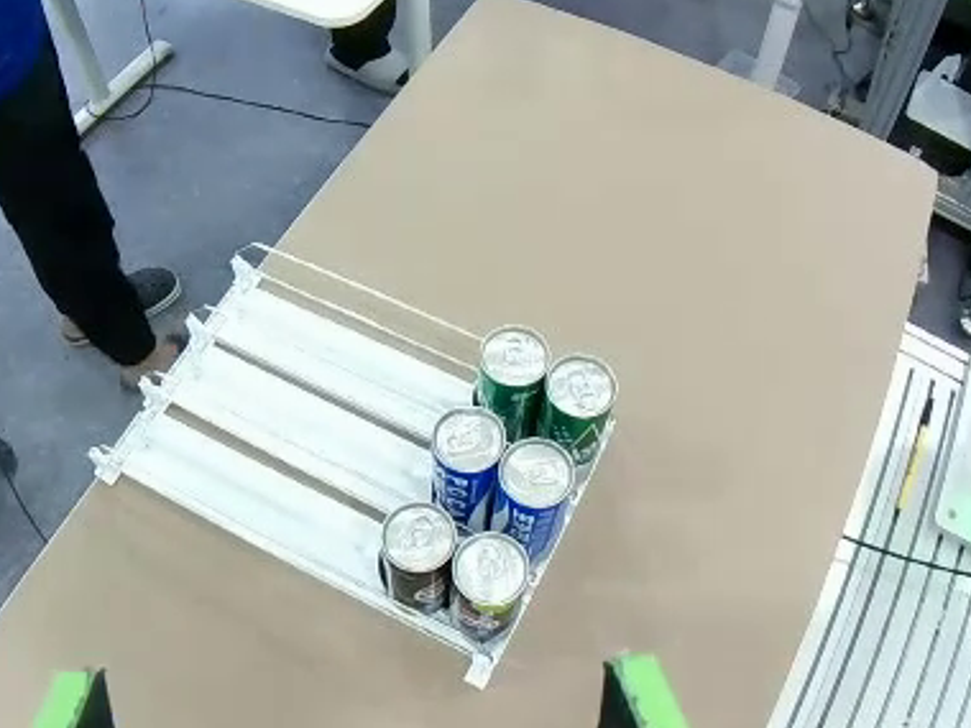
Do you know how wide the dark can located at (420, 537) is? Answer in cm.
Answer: 4.6 cm
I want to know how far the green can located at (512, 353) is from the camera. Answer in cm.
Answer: 65.8 cm
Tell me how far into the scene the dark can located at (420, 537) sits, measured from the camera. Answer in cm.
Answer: 61.4 cm
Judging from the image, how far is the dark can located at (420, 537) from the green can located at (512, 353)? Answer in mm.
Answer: 150 mm
